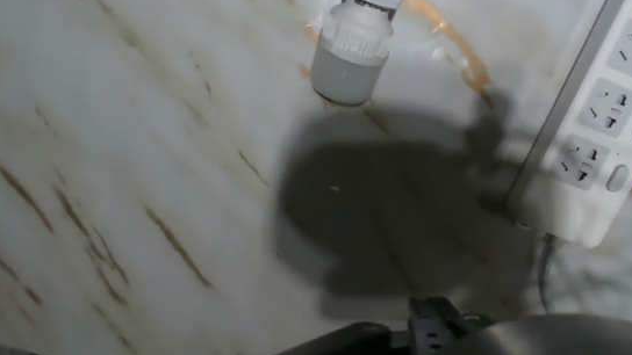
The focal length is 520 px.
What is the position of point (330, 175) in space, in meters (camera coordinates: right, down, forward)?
(0.012, -0.001, 0.422)

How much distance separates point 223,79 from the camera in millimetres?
408

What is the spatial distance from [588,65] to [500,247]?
15.6 centimetres

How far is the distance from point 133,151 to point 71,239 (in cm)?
9.7

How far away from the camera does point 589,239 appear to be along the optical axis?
0.389m

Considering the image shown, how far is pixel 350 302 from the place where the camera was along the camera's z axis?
1.474 ft

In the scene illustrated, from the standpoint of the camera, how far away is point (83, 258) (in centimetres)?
45.6

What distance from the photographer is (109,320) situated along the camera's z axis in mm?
470

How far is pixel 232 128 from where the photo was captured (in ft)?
1.370

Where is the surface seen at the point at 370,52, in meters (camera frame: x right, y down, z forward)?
(0.036, -0.082, 0.346)

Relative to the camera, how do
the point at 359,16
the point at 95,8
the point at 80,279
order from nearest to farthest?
the point at 359,16, the point at 95,8, the point at 80,279

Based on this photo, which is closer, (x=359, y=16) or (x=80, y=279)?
(x=359, y=16)

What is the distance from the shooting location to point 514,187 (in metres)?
0.404

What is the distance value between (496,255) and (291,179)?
18.2 cm

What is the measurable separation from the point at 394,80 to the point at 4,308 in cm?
39.1

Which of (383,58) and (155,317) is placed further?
(155,317)

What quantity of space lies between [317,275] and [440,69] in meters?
0.196

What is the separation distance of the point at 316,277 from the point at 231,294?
0.075 metres

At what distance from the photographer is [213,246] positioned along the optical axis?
445 millimetres

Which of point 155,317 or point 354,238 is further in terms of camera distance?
point 155,317

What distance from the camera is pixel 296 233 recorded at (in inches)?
17.20

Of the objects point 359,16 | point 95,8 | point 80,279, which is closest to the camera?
point 359,16

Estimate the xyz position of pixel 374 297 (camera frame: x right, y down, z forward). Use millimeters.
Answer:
(50, 103, 447)
